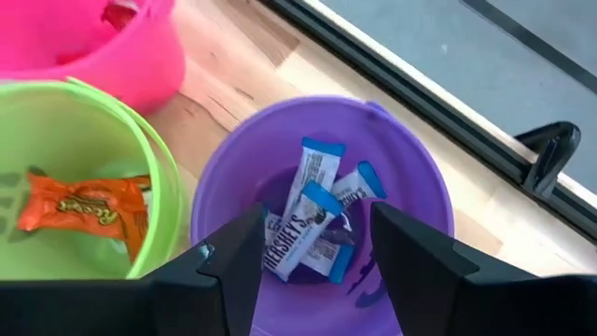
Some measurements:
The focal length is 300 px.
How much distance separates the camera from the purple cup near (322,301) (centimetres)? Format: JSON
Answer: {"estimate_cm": 23.1}
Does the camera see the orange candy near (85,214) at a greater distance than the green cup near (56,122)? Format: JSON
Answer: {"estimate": true}
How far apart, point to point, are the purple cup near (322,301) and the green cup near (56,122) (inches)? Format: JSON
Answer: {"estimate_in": 9.0}
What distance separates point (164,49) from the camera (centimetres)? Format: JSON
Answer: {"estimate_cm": 24.1}
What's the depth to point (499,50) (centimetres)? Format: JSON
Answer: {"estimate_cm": 129.8}
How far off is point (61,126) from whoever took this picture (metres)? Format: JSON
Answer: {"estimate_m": 0.213}
